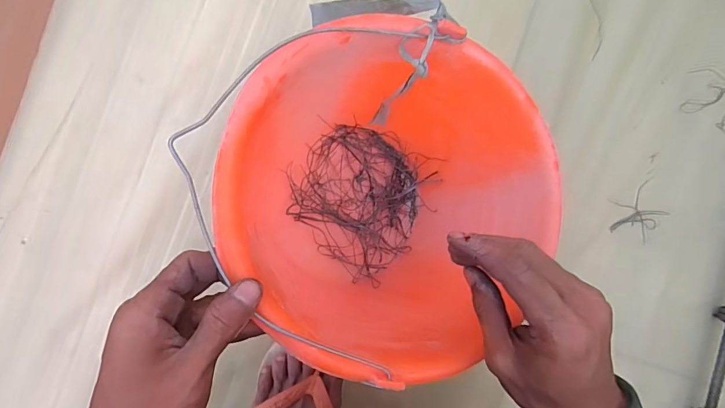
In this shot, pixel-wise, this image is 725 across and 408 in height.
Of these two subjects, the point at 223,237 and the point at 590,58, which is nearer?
the point at 223,237

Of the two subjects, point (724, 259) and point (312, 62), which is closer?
point (312, 62)

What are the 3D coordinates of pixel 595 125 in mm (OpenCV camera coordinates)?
(271, -91, 493)

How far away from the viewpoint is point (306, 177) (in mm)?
403

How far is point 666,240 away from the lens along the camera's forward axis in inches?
19.94

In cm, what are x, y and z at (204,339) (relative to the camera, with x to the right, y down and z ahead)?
(-8.0, 6.9, 21.5)

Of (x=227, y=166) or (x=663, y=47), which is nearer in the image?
(x=227, y=166)

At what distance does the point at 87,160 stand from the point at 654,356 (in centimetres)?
68.5

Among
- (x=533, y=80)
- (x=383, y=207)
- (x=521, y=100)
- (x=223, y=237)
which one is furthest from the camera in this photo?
(x=533, y=80)

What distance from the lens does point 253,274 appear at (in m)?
0.248

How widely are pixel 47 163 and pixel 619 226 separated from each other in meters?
0.630

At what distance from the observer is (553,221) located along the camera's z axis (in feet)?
1.045

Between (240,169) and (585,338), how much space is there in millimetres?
208

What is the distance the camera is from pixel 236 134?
0.242 metres

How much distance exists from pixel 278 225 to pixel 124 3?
281mm

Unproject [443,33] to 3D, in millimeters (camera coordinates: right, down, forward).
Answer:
(54, -113, 282)

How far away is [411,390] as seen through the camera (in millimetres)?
496

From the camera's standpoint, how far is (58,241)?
0.433m

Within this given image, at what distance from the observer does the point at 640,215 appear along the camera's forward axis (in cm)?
50.1

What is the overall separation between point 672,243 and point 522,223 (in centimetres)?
29.8

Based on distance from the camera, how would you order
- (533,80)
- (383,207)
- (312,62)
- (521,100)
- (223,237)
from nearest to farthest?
(223,237) < (312,62) < (521,100) < (383,207) < (533,80)

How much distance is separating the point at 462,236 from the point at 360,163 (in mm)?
202

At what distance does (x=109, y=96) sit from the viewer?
432 millimetres
